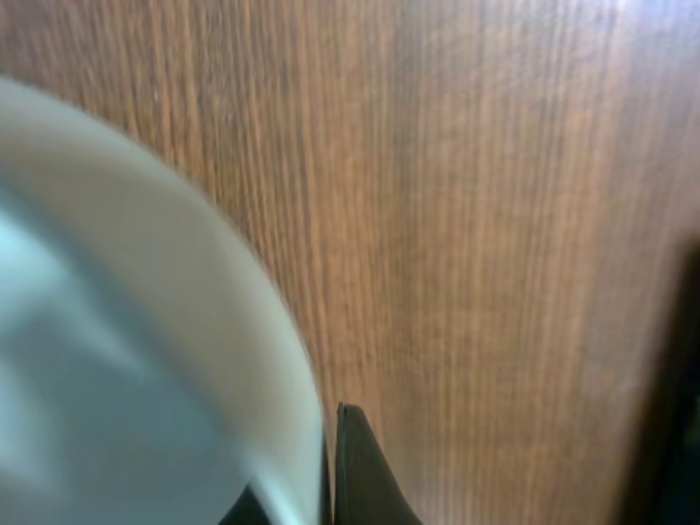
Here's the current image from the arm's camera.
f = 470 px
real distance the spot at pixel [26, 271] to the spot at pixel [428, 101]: 11 centimetres.
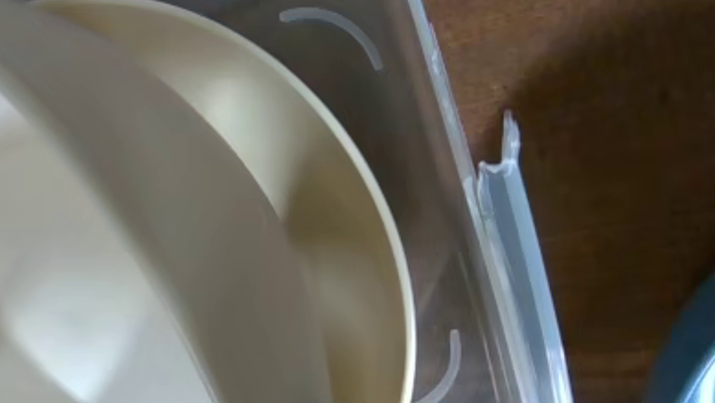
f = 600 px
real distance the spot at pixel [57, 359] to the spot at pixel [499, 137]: 15 centimetres.
